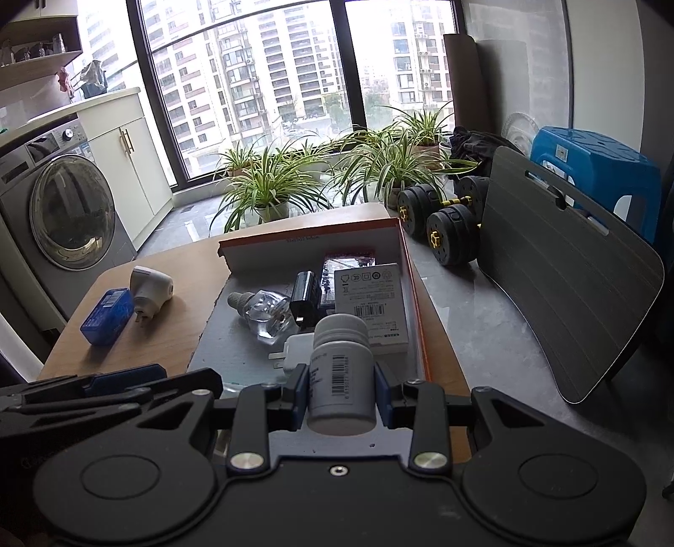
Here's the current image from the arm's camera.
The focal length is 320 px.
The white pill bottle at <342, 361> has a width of 25 millimeters.
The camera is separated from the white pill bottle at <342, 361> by 121 millimeters.
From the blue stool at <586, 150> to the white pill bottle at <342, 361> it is 661 millimeters.
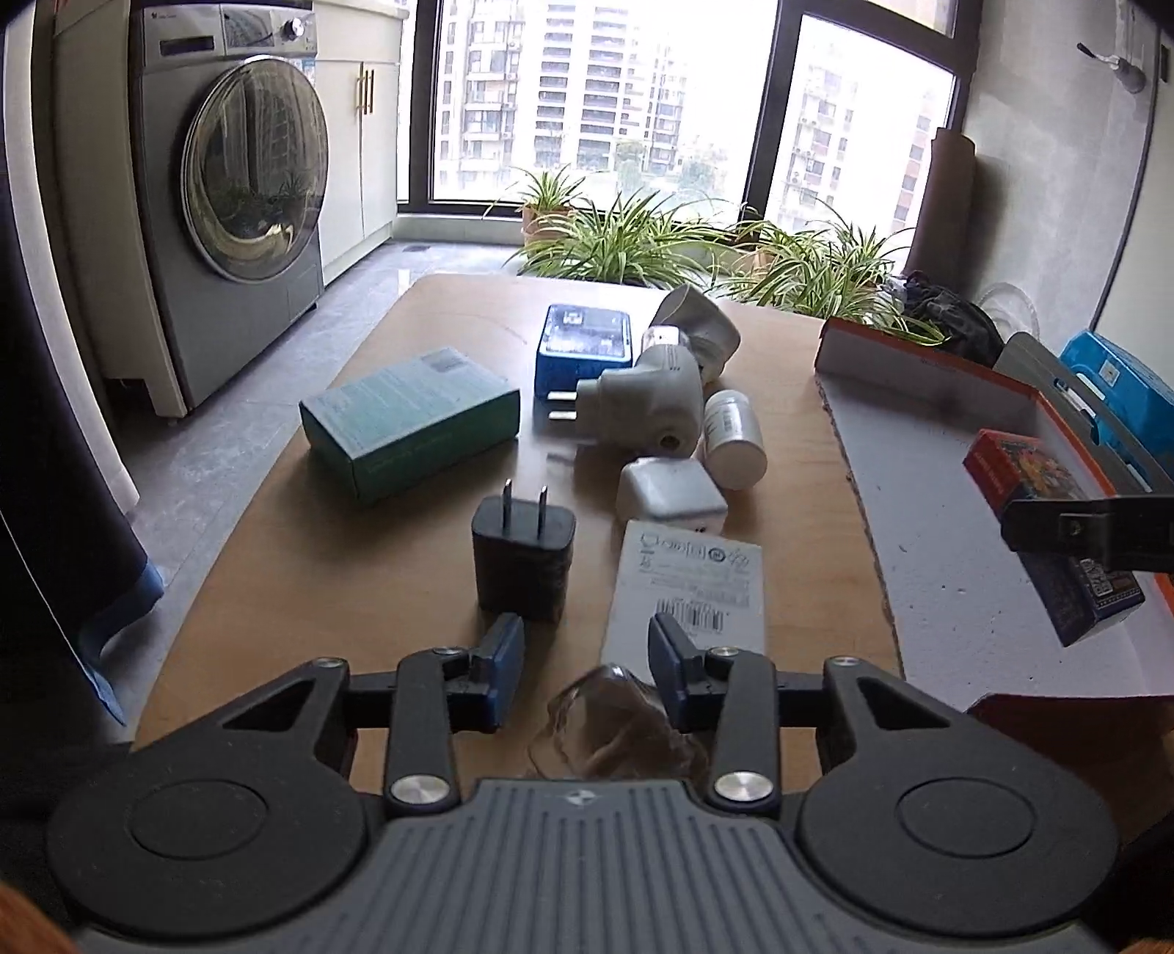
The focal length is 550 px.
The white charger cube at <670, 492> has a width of 45 millimeters.
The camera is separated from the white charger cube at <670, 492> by 227 millimeters.
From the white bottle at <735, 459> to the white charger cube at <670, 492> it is 60 millimeters.
